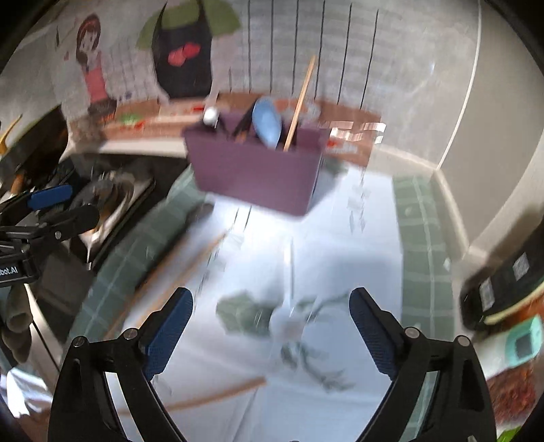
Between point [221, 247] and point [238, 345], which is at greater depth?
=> point [221, 247]
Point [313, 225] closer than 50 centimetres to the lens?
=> yes
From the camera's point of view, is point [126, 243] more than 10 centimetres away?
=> yes
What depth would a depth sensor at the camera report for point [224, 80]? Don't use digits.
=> thirty-two centimetres
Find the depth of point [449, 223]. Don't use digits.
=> twenty-four centimetres
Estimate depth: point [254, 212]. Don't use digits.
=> twenty-nine centimetres
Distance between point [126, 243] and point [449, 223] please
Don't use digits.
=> forty-seven centimetres
